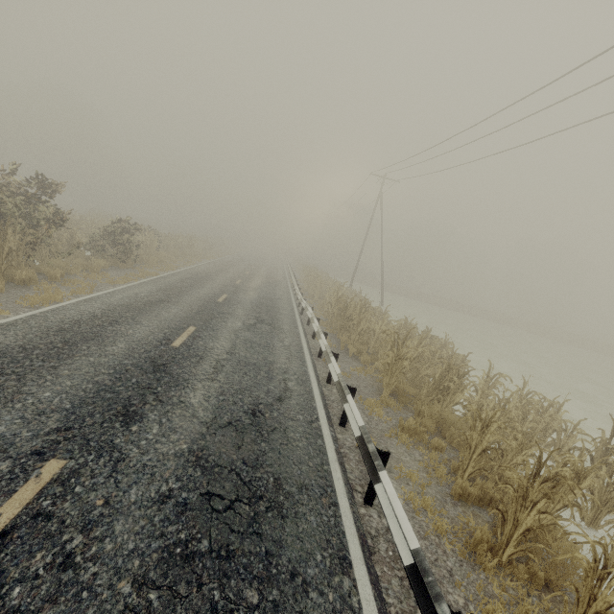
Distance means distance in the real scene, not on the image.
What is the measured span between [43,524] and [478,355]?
24.2 metres

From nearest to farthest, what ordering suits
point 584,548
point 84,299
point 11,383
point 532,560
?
point 532,560 < point 11,383 < point 584,548 < point 84,299

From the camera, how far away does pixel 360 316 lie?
1276 centimetres

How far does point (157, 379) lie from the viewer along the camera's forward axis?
594cm

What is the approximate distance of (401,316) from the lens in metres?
31.7

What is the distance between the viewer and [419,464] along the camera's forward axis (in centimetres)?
594

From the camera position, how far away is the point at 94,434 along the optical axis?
4.18m

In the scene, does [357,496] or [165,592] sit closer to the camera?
[165,592]

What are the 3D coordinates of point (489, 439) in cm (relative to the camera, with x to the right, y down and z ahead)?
(325, 236, 546)

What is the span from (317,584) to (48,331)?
727 cm

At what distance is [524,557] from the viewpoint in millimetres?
4422

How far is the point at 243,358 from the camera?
26.5 feet

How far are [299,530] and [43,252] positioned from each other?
574 inches

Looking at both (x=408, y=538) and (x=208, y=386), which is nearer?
(x=408, y=538)

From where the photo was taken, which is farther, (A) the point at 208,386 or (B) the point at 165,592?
(A) the point at 208,386

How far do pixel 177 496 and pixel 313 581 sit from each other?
5.77ft

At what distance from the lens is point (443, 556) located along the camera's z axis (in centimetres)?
408

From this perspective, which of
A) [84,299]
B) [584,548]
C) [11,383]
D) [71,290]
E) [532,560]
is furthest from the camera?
[71,290]
